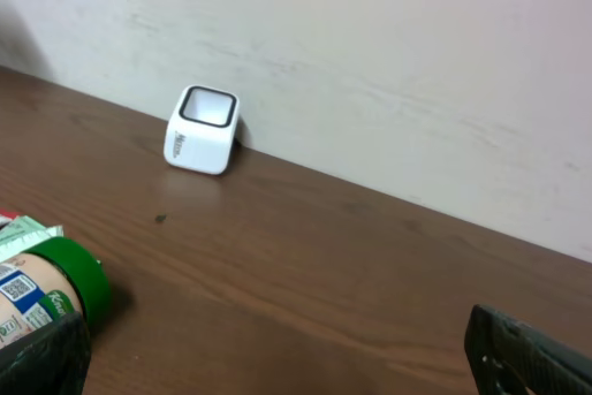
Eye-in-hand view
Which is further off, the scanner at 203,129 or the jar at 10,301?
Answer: The scanner lies farther out.
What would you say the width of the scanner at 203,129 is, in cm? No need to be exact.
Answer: It's about 8 cm across.
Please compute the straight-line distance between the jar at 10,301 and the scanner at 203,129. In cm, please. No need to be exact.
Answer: Straight line: 32 cm.
